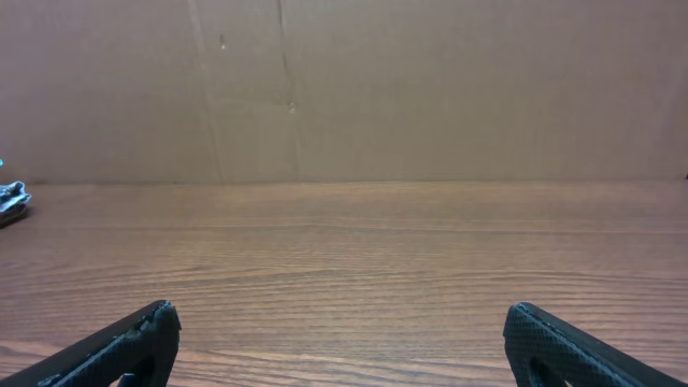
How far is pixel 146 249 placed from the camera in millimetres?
474

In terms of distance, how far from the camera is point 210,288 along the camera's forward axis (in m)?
0.40

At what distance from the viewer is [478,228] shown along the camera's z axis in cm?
47.8

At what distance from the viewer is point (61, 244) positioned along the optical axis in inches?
19.58

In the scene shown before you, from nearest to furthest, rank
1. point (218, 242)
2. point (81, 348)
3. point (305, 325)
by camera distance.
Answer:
point (81, 348) < point (305, 325) < point (218, 242)

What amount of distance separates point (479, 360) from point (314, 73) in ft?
1.54

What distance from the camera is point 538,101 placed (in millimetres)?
558

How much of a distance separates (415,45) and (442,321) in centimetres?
41.1

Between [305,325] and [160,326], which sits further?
[305,325]

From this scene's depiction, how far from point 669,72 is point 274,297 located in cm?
65.3

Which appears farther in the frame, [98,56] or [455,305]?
[98,56]

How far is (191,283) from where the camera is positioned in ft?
1.33

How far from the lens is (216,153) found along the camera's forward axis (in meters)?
0.65

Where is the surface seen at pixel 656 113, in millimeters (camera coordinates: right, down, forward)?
(498, -125, 546)

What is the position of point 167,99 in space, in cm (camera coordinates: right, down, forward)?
(-30.9, -16.5, 61.6)

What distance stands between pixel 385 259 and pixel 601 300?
8.83 inches

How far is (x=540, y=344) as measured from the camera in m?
0.08

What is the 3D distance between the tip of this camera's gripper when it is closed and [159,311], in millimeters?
46

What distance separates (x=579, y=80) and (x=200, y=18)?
606mm

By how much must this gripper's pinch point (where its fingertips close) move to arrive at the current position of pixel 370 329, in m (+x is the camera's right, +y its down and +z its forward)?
(0.028, 0.095, 0.235)

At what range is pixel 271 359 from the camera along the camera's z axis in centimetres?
30.5

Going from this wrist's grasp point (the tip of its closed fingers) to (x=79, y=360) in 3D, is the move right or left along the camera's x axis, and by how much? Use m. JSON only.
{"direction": "left", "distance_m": 0.046}

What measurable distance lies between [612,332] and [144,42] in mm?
735

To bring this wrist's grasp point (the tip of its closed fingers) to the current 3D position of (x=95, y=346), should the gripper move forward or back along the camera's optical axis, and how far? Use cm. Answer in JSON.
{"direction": "back", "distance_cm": 2.9}

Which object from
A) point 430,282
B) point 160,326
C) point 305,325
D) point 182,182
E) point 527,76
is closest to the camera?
point 160,326

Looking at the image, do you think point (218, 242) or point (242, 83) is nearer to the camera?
point (218, 242)

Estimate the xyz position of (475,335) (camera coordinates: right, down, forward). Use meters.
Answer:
(0.123, 0.131, 0.316)
